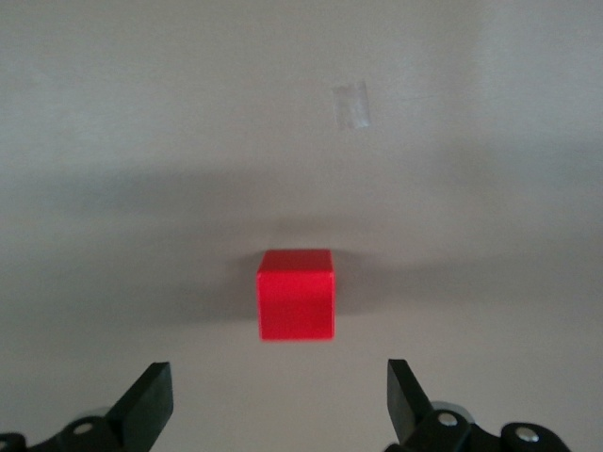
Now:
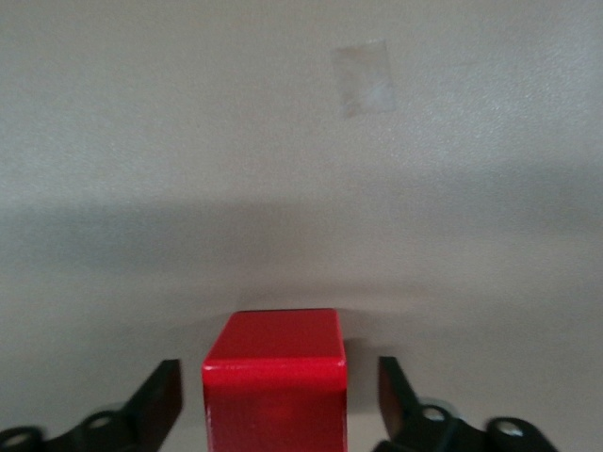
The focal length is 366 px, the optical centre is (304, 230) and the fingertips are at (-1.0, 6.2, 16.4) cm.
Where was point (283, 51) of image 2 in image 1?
[298, 87]
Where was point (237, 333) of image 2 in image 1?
[271, 259]
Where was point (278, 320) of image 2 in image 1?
[295, 252]
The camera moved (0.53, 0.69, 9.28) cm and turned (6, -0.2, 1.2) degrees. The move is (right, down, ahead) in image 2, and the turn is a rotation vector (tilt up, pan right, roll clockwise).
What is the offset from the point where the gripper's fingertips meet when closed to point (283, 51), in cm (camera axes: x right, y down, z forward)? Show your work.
Same point in image 1: (298, 87)
Lens distortion: small
With the camera's turn undone = (298, 87) rotated by (-6, 0.2, -1.2) degrees = (297, 130)
Parallax in y = 130 − 51 = 79 px
Pixels from centre = 130 − 230 = -100 px
Depth = (focal length × move down − pixels from centre × move ahead) / parallax = (366 × 0.69 − (-100) × 9.28) / 79 = (252.54 − (-928)) / 79 = 1180.54 / 79 = 14.9 cm
Right of the camera = (x − centre x) × depth / focal length = (283 − 304) × 14.9 / 366 = -0.9 cm
Down from the camera = (y − centre y) × depth / focal length = (51 − 230) × 14.9 / 366 = -7.3 cm
From the fingertips = (right, down, depth) − fingertips = (-0.9, -7.3, 14.9) − (-1.0, 6.2, 16.4) = (0.1, -13.5, -1.5) cm
Would the fingertips close on that exact spot? no
